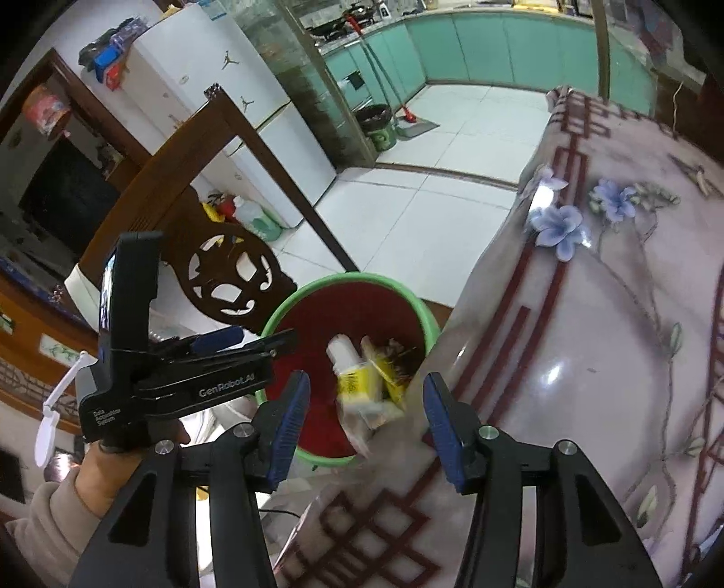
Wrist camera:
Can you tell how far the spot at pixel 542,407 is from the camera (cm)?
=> around 15.1 cm
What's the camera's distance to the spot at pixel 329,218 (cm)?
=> around 149.8 cm
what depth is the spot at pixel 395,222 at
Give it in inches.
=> around 51.1 in
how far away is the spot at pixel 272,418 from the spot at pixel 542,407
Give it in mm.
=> around 169 mm
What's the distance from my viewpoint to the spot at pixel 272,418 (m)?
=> around 0.087 m
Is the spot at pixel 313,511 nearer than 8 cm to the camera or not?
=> no
